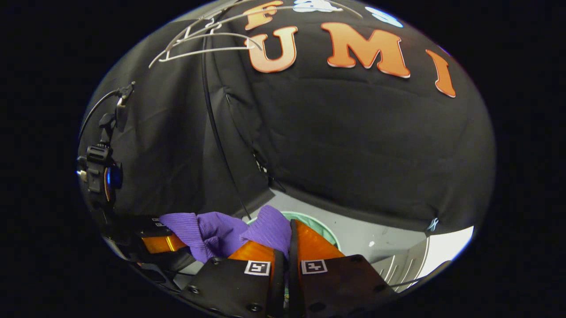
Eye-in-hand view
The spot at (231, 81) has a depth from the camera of 723 millimeters.
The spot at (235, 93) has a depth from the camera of 771 millimeters.
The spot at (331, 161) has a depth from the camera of 768 millimeters.
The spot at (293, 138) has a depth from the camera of 806 millimeters.
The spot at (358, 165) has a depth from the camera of 693 millimeters.
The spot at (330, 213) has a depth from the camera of 974 millimeters.
